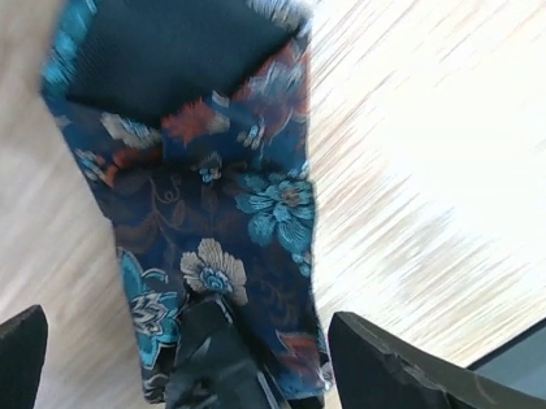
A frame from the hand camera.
if the hand moves 10 centimetres straight ahead, does it still fall short of the navy floral fabric necktie located at (177, 66)
Answer:
no
Is the gripper lined up with the navy floral fabric necktie located at (177, 66) to within 2.1 centimetres?
Answer:
no
